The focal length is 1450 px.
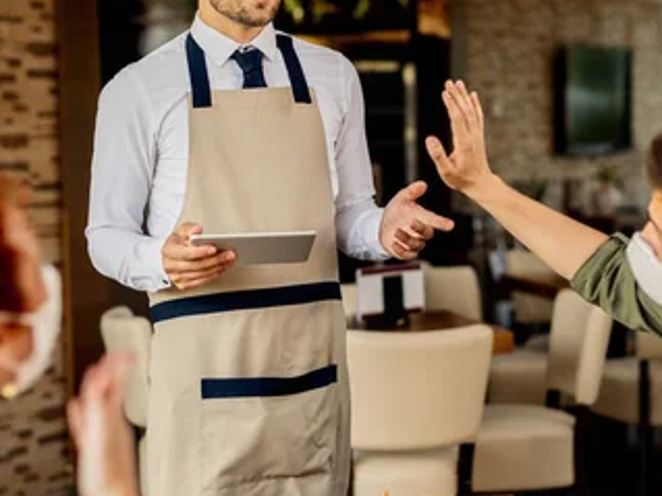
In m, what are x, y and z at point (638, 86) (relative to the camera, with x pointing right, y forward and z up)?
(2.51, 11.71, 1.32)

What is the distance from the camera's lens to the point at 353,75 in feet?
10.1

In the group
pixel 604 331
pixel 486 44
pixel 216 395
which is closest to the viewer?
pixel 216 395

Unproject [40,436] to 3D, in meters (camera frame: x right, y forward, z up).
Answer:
(-1.20, 6.12, -0.78)

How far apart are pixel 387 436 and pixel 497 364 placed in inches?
75.3

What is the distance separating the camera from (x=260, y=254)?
8.47 ft

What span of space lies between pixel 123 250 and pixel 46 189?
11.1 feet

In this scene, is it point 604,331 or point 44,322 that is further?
point 604,331

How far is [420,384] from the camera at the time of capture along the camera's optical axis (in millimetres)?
4177

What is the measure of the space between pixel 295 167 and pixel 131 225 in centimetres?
34

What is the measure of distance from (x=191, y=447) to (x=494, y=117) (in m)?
7.30

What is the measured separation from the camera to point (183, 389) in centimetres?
281

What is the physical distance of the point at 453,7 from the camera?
9.43 meters

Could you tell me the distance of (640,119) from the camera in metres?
11.7

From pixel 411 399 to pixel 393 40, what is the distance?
587cm

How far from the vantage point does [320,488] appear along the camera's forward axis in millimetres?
2879

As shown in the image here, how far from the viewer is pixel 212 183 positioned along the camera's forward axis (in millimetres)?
2847

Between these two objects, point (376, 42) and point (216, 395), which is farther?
point (376, 42)

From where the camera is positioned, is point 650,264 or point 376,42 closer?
point 650,264

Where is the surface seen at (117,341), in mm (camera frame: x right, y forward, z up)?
(-677, 4674, -296)

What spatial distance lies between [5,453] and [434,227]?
11.7ft

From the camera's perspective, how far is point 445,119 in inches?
377

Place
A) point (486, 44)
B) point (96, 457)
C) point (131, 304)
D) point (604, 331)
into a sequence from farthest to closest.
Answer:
1. point (486, 44)
2. point (131, 304)
3. point (604, 331)
4. point (96, 457)
